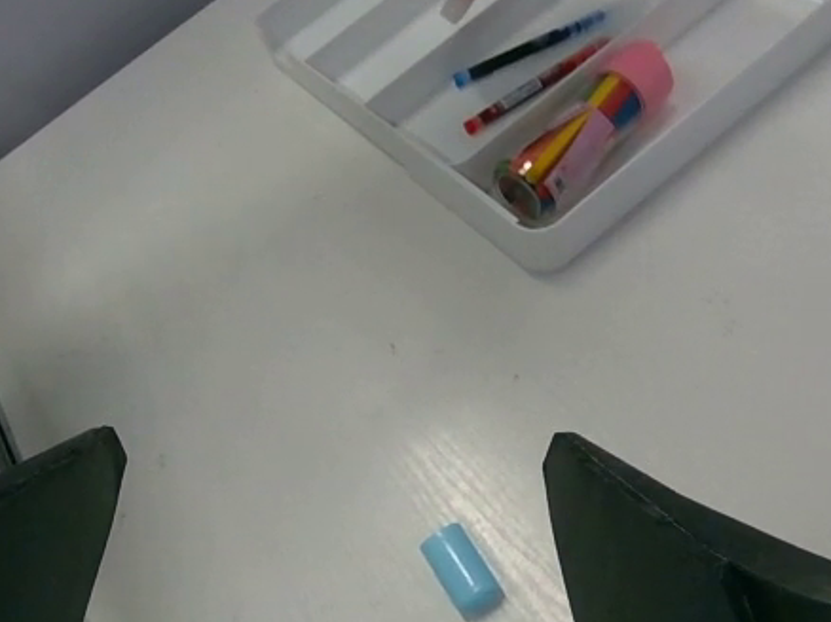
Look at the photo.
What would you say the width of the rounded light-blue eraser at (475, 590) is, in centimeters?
I'd estimate 2.3 cm.
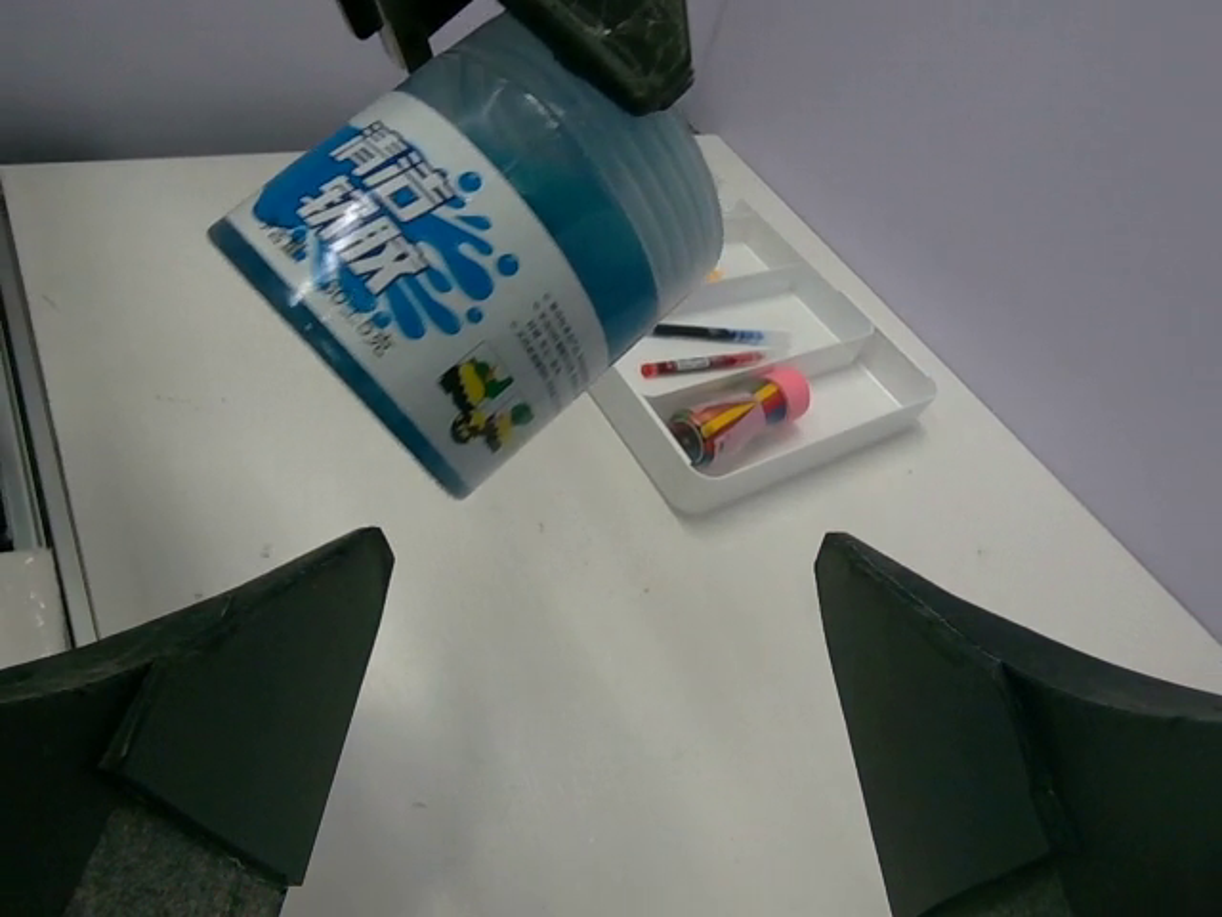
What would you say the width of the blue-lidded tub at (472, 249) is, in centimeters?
I'd estimate 6.0 cm.
